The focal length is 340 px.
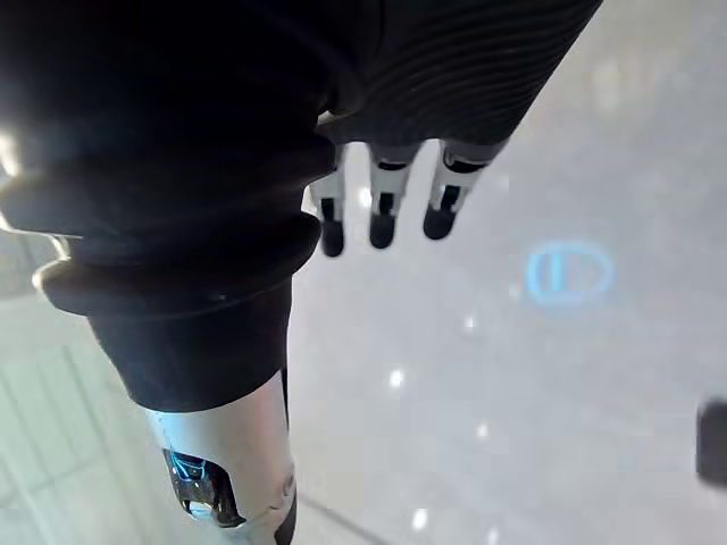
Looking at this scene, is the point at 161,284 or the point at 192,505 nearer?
the point at 161,284

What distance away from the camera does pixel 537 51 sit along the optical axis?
68 millimetres

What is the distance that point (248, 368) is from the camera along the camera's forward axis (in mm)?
70

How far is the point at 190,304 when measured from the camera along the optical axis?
5.6cm

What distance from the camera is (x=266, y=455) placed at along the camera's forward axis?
0.271ft

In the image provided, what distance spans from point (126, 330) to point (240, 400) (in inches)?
1.01

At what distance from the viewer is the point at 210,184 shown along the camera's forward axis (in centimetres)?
4.9

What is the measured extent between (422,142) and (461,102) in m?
0.015

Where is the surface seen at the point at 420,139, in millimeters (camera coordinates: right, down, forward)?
(17, -38, 90)

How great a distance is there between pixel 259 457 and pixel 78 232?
0.198ft

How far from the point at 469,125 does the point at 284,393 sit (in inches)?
3.24

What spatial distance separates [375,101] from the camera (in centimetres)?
7.4

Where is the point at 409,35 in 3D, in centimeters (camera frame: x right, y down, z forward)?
(1.0, -4.4, 6.0)

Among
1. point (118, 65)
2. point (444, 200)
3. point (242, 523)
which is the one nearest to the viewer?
point (118, 65)

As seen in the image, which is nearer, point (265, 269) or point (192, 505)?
point (265, 269)

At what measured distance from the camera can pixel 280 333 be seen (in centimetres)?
7.5

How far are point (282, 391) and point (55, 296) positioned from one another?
47 mm

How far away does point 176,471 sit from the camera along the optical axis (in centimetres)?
8.2

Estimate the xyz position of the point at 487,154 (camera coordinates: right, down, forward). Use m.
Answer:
(0.040, -0.039, 0.103)

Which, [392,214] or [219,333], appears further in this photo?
[392,214]

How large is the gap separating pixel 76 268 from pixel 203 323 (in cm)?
2.1

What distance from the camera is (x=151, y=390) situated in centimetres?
6.9

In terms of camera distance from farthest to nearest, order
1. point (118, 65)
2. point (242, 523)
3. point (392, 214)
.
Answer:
point (392, 214), point (242, 523), point (118, 65)
